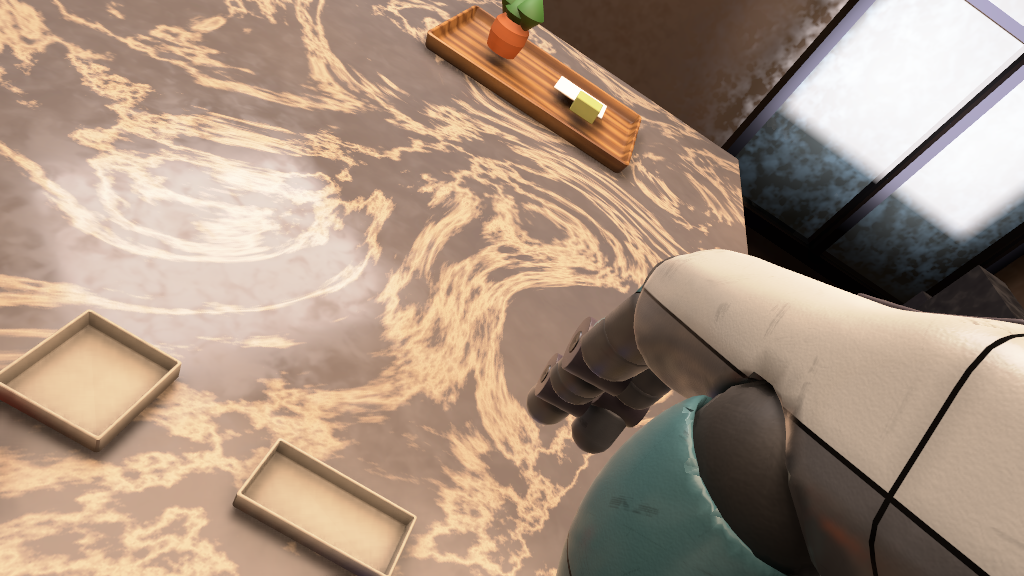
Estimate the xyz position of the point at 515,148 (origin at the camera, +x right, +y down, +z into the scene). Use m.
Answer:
(0.007, -0.266, 1.122)

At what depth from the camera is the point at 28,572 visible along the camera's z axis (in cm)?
39.0

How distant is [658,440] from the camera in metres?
0.098

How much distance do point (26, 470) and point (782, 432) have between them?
529mm

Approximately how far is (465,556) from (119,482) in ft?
0.952

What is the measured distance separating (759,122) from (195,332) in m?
2.095

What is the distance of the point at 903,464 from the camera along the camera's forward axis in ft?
0.225

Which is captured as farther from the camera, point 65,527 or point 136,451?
point 136,451

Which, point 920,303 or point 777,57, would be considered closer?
point 920,303

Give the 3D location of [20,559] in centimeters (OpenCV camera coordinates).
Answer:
(-32.8, 18.1, 39.2)

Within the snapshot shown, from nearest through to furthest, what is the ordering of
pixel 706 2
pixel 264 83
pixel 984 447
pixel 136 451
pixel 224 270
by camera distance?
1. pixel 984 447
2. pixel 136 451
3. pixel 224 270
4. pixel 264 83
5. pixel 706 2

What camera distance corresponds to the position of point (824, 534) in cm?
7.5

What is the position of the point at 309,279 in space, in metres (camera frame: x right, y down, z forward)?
(-0.230, -0.010, 0.668)

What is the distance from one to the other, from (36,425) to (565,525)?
1.552ft

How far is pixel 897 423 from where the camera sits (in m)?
0.072

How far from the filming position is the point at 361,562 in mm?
473

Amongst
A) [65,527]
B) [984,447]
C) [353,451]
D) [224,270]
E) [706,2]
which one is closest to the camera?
[984,447]

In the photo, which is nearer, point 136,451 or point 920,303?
point 136,451

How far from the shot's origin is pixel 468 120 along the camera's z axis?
3.626ft

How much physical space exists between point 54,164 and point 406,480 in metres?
0.486

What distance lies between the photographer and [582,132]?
130.9 cm

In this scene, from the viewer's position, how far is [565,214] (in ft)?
3.437

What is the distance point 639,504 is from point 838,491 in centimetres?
3.1
